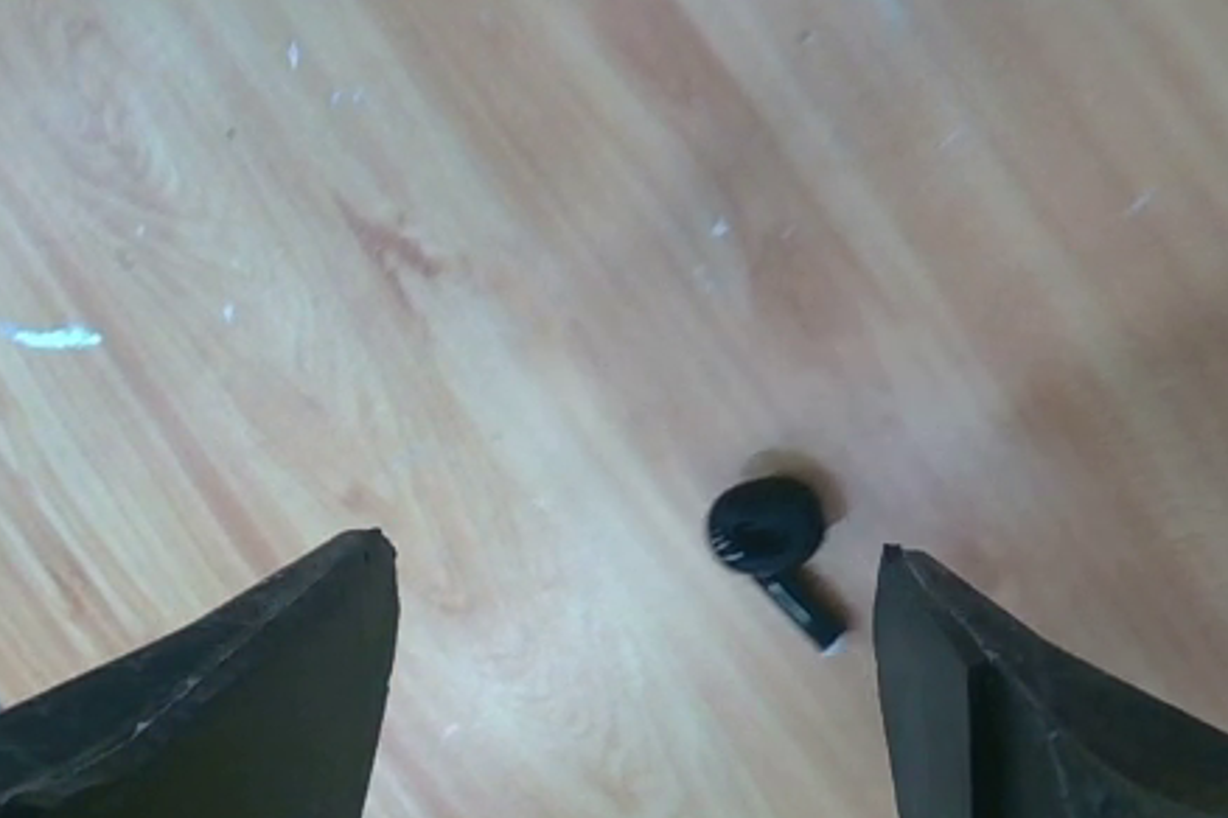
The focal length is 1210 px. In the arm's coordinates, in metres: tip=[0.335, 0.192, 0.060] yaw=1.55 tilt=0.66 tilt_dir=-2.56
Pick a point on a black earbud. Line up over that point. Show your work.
Black earbud: at (766, 525)
Where the gripper would land: (765, 439)
Offset right in the image: about 0.003 m
Offset up in the image: about -0.012 m
Image right, in the arm's axes = (cos(yaw), sin(yaw)) = (cos(1.55), sin(1.55)) = (0.021, 1.000)
Image up, in the arm's axes = (-sin(yaw), cos(yaw)) = (-1.000, 0.021)
Move = offset right * image right + offset up * image up = 0.003 * (0.021, 1.000) + (-0.012) * (-1.000, 0.021) = (0.012, 0.003) m
Target = tip + move = (0.335, 0.192) + (0.012, 0.003) = (0.347, 0.195) m
Length of the move = sqrt(0.012^2 + 0.003^2) = 0.012 m
Already lined up (within 0.02 m)? 0.012 < 0.02, so yes
